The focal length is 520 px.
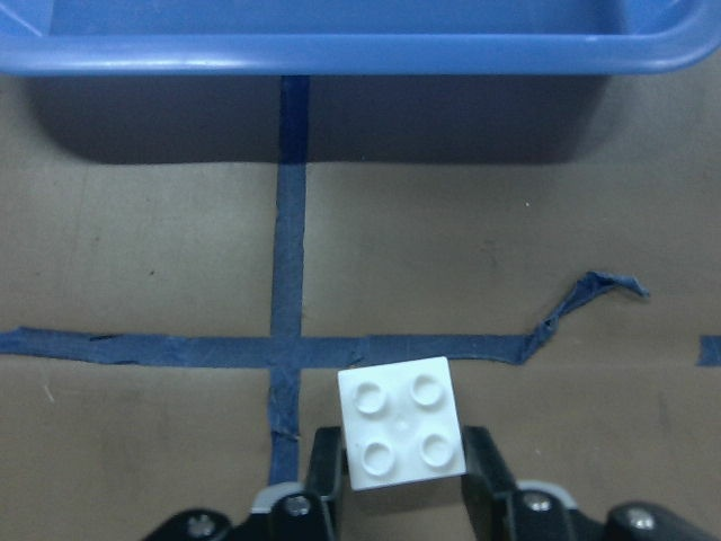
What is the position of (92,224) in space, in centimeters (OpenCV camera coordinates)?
(-9.3, -1.6, 18.1)

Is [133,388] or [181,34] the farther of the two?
[181,34]

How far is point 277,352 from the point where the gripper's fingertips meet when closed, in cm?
5.1

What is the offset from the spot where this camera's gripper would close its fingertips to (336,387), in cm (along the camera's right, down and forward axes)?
(-2.0, -2.0, 0.8)

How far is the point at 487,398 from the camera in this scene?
0.17m

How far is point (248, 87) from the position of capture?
0.19 m

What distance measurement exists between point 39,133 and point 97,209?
0.124 ft

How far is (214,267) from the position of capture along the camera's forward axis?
0.18 meters

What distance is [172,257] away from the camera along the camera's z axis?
0.18 m

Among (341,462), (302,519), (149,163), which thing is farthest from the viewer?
(149,163)

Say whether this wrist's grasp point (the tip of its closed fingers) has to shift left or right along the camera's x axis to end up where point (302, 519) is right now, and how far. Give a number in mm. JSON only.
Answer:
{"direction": "left", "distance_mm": 24}

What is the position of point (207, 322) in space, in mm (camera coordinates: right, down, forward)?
(-51, 17, 173)

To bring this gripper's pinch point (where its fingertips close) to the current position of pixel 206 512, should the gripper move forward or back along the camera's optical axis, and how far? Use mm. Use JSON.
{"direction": "back", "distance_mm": 53}

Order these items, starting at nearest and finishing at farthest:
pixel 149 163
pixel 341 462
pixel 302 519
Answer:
pixel 302 519
pixel 341 462
pixel 149 163

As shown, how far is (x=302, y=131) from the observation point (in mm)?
190

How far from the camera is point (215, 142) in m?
0.19

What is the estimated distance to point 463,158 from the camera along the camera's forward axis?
0.616 ft

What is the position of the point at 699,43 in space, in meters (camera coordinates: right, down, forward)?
(0.106, -0.071, 0.163)

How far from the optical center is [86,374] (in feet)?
0.55

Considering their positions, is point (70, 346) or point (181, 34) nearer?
point (70, 346)

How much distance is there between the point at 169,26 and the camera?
20.0 centimetres

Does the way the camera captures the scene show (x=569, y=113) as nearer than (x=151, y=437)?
No

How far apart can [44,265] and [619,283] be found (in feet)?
0.64

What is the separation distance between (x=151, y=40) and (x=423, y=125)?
0.09 metres

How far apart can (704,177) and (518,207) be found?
0.07 meters

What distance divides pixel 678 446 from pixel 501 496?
8.3cm

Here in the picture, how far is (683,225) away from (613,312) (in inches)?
1.65
